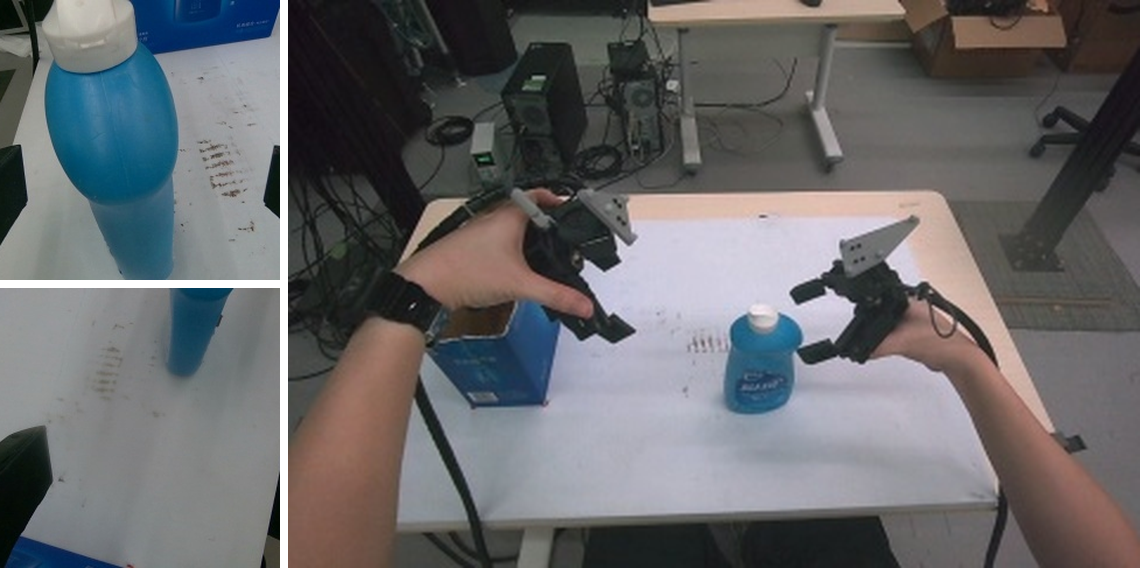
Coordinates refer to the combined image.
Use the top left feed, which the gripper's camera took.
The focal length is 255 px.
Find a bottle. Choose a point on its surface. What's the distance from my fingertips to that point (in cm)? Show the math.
Where the fingertips would meet: pixel (140, 154), depth ~ 11.2 cm
Bottle: pixel (116, 153), depth ~ 8.3 cm
Forward = object depth - fingertip depth = 8.3 - 11.2 = -2.9 cm
Right of the fingertips ~ -1.0 cm
Down from the fingertips ~ -0.2 cm
Total distance = sqrt(forward**2 + right**2 + down**2) = sqrt((-2.9)**2 + (-1.0)**2 + (-0.2)**2) = 3.1 cm
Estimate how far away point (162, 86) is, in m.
0.094
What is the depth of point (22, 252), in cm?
22.6
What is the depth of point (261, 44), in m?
0.387
